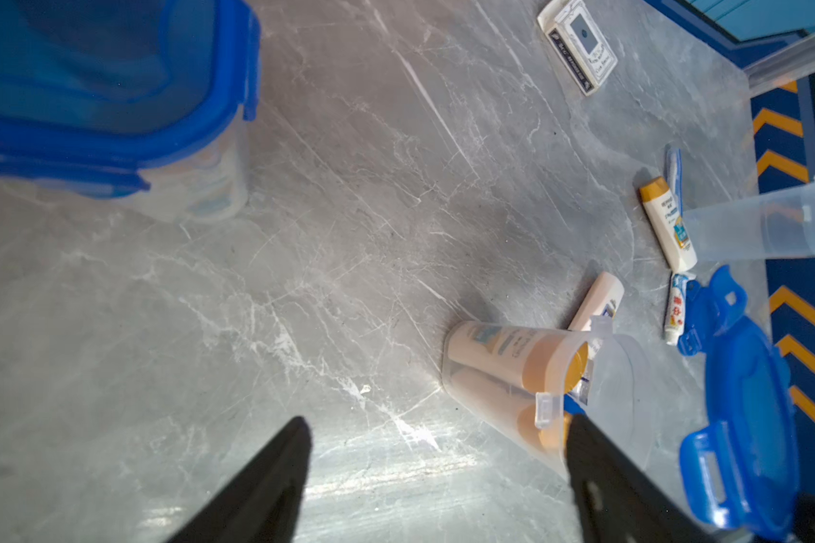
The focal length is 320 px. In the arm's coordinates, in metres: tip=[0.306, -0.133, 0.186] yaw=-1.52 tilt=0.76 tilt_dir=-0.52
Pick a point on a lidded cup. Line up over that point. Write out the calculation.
Lidded cup: pixel (499, 375)
Spot straight below the gripper: (338, 353)
Gap right in the picture: about 0.086 m
Gap up in the picture: about -0.008 m
Picture right, in the arm's axes = (cos(yaw), sin(yaw)) = (cos(-1.52), sin(-1.52)) = (0.051, -0.999)
Picture up, in the arm's axes = (-sin(yaw), cos(yaw)) = (0.999, 0.051)
Move = gap right * picture right + gap up * picture up = 0.086 * (0.051, -0.999) + (-0.008) * (0.999, 0.051) = (-0.004, -0.086) m
Target = tip + move = (0.306, -0.133) + (-0.004, -0.086) = (0.302, -0.219) m
Distance to move = sqrt((-0.004)^2 + (-0.086)^2) = 0.086 m
Lined up to begin with (within 0.02 m)? 0.086 >= 0.02, so no
